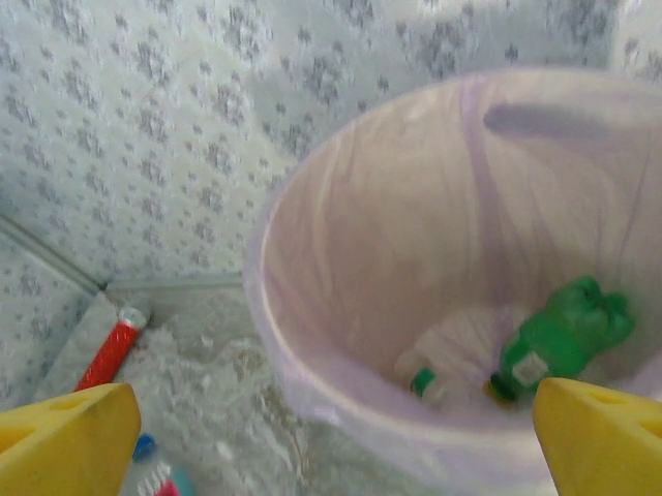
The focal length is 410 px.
1. checking depth order, the green bottle at pixel <564, 336> or the bin at pixel <310, 342> nearer the camera?
The bin
2. The green bottle at pixel <564, 336> — how long is it?
About 0.155 m
3. how far is the bin at pixel <310, 342> from the green bottle at pixel <564, 336> in real life
About 0.236 m
